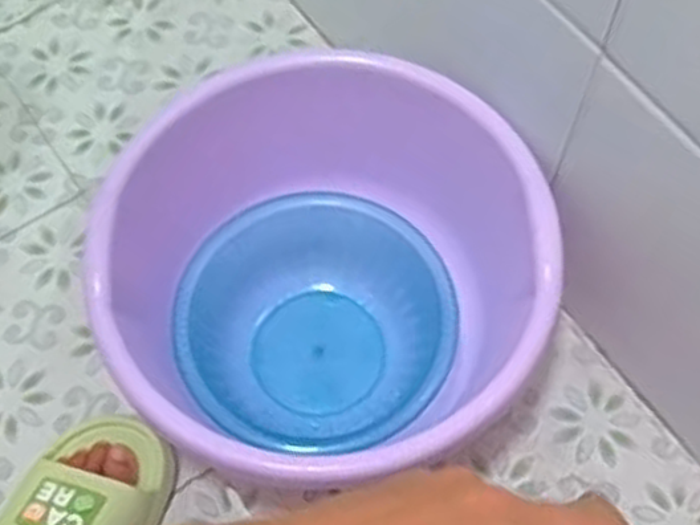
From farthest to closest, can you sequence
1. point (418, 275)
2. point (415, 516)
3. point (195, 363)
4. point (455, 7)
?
point (455, 7), point (418, 275), point (195, 363), point (415, 516)

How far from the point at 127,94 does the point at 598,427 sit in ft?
1.833

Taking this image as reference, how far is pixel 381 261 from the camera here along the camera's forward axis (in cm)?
87.7

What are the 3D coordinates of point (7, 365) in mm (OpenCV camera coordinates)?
(-305, 91, 868)

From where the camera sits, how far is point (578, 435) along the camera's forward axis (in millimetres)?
833

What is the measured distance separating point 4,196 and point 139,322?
285 millimetres

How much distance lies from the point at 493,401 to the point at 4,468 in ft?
1.381

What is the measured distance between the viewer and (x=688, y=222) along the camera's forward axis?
2.706ft

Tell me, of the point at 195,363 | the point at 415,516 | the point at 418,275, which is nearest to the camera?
the point at 415,516

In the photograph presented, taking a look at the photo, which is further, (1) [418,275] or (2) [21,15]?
(2) [21,15]

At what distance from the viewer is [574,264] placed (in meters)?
0.867

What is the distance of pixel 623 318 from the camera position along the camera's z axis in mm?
855

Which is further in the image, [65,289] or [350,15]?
[350,15]

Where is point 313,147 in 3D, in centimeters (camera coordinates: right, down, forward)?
(-3.1, -9.7, 83.6)

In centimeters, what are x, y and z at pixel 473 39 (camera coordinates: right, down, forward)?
(12.7, -23.0, 101.7)

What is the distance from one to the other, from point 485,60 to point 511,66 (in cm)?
2.7

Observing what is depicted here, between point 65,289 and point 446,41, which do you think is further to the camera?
point 446,41

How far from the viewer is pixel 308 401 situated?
0.848 meters

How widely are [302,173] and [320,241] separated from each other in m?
0.078

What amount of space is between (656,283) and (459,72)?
0.330 meters

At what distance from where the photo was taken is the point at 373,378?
2.798 ft

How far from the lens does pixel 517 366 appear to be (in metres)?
0.689

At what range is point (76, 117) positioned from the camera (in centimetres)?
98.9
